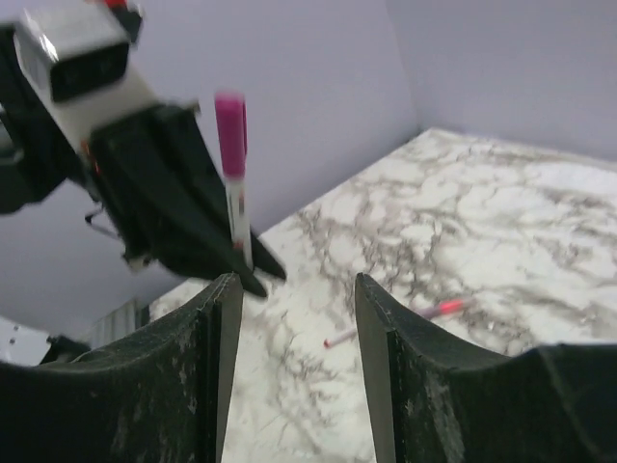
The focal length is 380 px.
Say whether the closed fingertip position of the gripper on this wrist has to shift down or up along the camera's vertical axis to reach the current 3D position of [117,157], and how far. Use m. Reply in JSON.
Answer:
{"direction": "up", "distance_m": 0.060}

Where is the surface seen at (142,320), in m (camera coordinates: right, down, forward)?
(-0.322, 0.164, 0.714)

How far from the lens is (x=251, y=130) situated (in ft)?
2.410

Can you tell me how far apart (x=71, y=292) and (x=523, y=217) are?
2.578 feet

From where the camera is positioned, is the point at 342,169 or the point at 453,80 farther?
the point at 342,169

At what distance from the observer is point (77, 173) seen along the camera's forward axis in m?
0.270

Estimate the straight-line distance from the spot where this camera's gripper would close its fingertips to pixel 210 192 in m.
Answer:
0.108

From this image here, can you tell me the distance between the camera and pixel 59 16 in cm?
16.7

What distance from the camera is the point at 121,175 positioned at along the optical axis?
0.208 m

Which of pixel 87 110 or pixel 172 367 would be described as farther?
pixel 87 110

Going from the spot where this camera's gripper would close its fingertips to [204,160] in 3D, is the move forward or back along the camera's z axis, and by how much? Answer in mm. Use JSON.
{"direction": "forward", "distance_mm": 83}

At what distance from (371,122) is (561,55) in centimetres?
38.7

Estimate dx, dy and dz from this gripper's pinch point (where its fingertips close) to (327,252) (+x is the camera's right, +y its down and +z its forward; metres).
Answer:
(0.032, 0.011, 0.488)

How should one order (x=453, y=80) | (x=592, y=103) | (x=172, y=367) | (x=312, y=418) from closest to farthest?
(x=172, y=367), (x=312, y=418), (x=592, y=103), (x=453, y=80)

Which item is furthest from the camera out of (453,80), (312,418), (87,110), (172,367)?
(453,80)

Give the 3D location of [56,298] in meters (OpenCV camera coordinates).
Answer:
(-0.481, 0.121, 0.705)

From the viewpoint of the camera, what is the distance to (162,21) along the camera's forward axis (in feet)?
1.993

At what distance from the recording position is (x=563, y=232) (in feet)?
1.549

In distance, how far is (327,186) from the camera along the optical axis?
33.54 inches

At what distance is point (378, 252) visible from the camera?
58.5cm

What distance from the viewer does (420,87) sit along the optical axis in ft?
2.675

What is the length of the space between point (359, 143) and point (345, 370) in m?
0.549

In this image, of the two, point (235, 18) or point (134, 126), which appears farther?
point (235, 18)

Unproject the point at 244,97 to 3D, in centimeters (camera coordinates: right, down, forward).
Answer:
(-12.6, -25.5, 70.6)

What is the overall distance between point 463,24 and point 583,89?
22.5 cm

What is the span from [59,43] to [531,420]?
8.23 inches

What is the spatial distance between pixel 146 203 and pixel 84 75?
0.235ft
